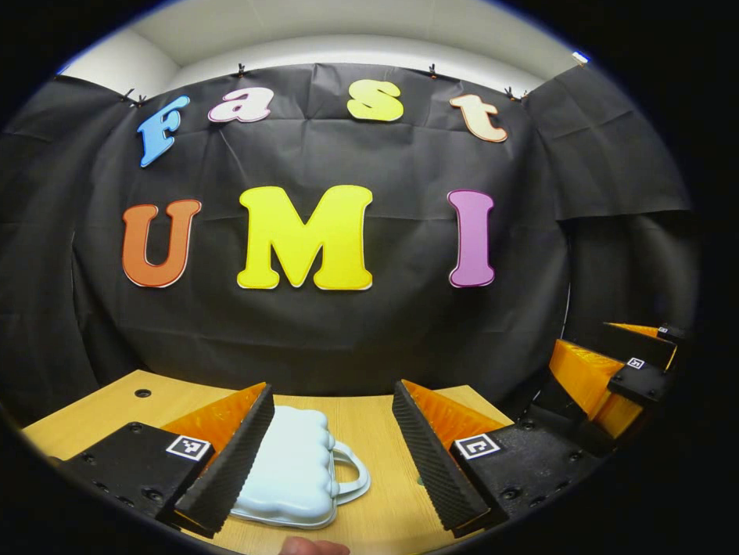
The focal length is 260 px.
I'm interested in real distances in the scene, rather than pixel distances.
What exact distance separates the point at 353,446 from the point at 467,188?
76.2cm

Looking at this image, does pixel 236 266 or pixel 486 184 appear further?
pixel 486 184

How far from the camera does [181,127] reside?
0.48 metres

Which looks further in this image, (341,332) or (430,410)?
(341,332)

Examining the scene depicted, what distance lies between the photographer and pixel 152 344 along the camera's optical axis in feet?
1.54

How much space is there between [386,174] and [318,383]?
619mm

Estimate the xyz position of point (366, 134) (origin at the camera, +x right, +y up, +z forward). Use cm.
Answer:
(0.4, 44.4, 57.5)

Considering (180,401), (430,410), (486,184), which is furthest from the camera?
(486,184)

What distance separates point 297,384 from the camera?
0.55 meters

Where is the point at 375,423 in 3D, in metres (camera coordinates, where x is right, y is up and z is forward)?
(0.025, -0.380, 0.479)

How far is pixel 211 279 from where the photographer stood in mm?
509

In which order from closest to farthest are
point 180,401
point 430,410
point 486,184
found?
1. point 430,410
2. point 180,401
3. point 486,184

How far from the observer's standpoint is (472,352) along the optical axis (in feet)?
2.04

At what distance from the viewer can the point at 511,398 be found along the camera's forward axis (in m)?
0.64

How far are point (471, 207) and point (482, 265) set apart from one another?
0.18 m

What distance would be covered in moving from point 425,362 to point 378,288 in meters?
0.26

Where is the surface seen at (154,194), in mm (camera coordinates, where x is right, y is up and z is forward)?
(-610, 280, 474)

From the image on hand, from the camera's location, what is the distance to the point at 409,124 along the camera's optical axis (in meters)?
0.60

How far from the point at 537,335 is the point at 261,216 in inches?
34.22

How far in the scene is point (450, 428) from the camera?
8.0 cm

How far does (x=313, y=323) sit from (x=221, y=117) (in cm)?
75.2

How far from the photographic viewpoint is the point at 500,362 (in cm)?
63.1

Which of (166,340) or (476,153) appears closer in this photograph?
(166,340)
